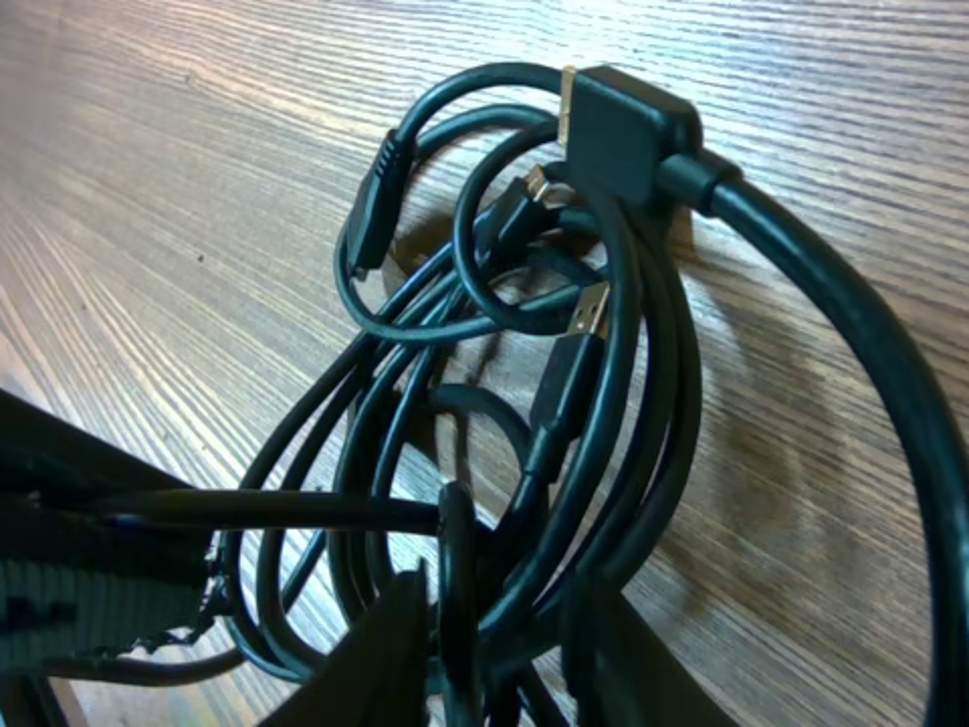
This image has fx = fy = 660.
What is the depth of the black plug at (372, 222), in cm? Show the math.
Physical size ~ 4.3 cm
Edges: (354, 273), (401, 142)
Apparent size = sqrt((401 - 354)**2 + (273 - 142)**2) = 139 px
Depth = focal length * physical size / apparent size = 660 * 4.3 / 139 = 20.4 cm
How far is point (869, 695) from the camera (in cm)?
12.9
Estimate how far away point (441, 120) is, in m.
0.21
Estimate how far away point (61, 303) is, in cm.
40.0
